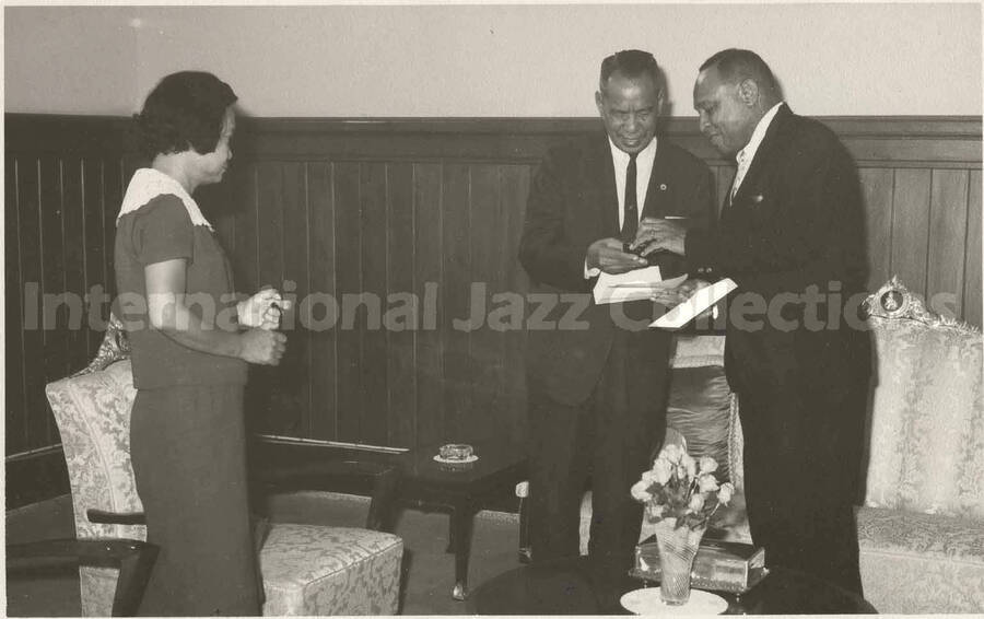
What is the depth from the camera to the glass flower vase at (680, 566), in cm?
243.8
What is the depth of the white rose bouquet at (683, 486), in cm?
242.0
